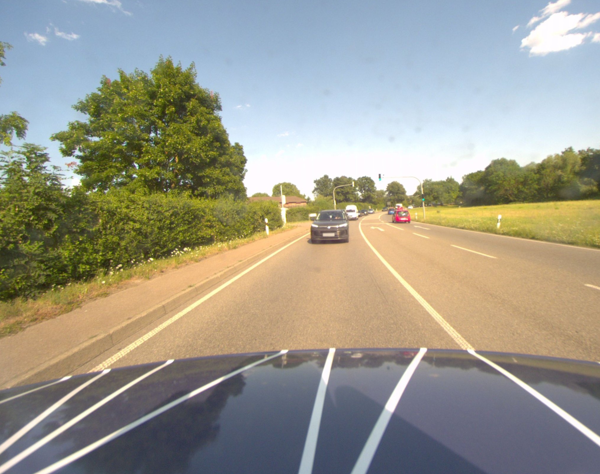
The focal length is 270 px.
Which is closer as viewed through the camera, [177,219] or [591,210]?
[177,219]

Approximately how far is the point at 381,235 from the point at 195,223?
34.7 feet

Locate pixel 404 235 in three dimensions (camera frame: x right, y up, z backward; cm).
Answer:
(664, 13, -1617)

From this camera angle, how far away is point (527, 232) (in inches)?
442

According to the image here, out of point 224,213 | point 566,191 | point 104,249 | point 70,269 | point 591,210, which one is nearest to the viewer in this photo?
point 70,269

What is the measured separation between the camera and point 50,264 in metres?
5.81

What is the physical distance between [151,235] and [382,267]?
6886 millimetres

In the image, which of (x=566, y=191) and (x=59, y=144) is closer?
(x=59, y=144)

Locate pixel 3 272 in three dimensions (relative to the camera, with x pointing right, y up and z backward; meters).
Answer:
(-4.87, -0.56, -5.24)

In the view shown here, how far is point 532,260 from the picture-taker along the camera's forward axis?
7172 millimetres

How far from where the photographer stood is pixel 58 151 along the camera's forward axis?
1467cm

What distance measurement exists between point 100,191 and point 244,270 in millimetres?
11513

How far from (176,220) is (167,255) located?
1.21m

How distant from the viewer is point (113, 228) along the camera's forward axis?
301 inches

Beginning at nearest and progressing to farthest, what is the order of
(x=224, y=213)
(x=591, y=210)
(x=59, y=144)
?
(x=224, y=213), (x=59, y=144), (x=591, y=210)

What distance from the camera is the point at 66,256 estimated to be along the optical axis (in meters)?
6.19

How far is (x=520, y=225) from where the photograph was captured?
44.7 ft

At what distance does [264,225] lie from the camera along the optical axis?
1965 cm

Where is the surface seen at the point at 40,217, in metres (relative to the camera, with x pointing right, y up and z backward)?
(-5.02, 0.44, -5.99)

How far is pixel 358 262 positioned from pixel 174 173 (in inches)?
519

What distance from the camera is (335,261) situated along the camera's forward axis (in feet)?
29.6

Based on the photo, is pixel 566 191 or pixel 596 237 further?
pixel 566 191

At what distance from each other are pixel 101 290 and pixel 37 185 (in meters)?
2.34
